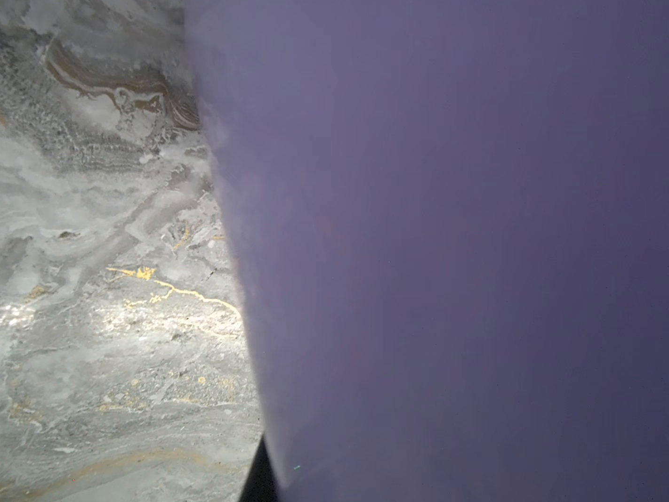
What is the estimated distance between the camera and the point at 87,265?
0.165 m

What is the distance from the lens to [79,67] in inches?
5.48

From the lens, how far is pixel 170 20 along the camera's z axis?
0.154m

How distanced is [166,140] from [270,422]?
0.493 feet

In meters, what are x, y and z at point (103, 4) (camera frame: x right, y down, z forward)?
(-0.108, -0.108, 0.137)

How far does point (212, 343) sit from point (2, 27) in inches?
7.49

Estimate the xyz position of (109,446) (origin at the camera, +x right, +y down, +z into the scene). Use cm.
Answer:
(-15.1, 12.3, 20.3)

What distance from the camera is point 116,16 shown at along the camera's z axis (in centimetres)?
14.1

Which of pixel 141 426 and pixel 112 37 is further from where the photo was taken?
pixel 141 426

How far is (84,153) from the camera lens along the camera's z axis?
15.0cm

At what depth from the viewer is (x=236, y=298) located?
0.225 m

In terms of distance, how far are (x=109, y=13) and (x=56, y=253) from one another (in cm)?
11.5

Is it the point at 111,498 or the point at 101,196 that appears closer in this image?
the point at 101,196

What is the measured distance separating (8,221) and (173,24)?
0.401ft

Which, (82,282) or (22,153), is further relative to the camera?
(82,282)

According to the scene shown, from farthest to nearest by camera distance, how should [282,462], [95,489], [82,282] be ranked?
[95,489], [82,282], [282,462]

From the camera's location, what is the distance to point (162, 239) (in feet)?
0.605

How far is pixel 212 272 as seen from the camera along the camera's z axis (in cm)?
21.0

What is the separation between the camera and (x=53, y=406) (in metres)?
0.177

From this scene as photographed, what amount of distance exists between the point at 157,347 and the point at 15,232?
98mm

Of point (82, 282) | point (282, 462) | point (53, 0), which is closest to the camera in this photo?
point (282, 462)

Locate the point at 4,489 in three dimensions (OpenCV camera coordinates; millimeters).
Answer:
(-196, 132, 175)

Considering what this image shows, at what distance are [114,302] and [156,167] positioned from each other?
0.259 ft
